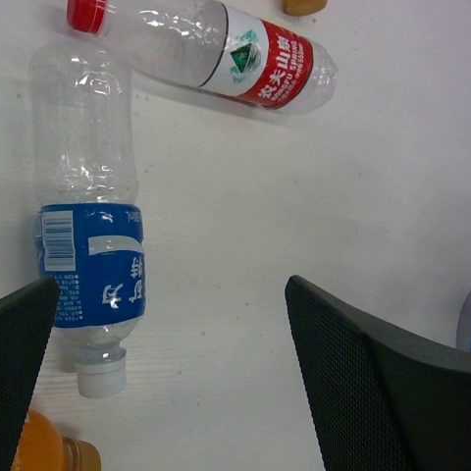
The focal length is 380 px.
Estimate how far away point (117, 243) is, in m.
0.217
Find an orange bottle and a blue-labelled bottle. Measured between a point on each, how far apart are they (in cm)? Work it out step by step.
Orange bottle: at (42, 450), depth ~ 20.0 cm
Blue-labelled bottle: at (88, 237), depth ~ 21.0 cm
Gap in the image plane ~ 11.5 cm
Depth gap = 21.0 - 20.0 = 1.0 cm
Total distance = sqrt(gap in the image plane**2 + depth gap**2) = sqrt(11.5**2 + 1.0**2) = 11.5 cm
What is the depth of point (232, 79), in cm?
28.8
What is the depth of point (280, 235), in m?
0.362
